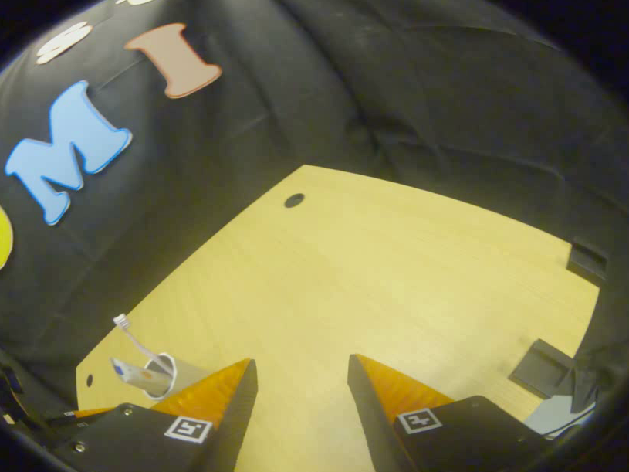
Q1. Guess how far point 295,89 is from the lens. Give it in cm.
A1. 59.2 cm

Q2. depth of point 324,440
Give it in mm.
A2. 168 mm

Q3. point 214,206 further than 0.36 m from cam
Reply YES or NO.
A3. YES

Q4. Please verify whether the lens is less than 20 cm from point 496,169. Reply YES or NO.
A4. NO

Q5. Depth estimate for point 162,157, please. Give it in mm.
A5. 490 mm

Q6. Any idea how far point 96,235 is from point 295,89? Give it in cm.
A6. 69.1 cm

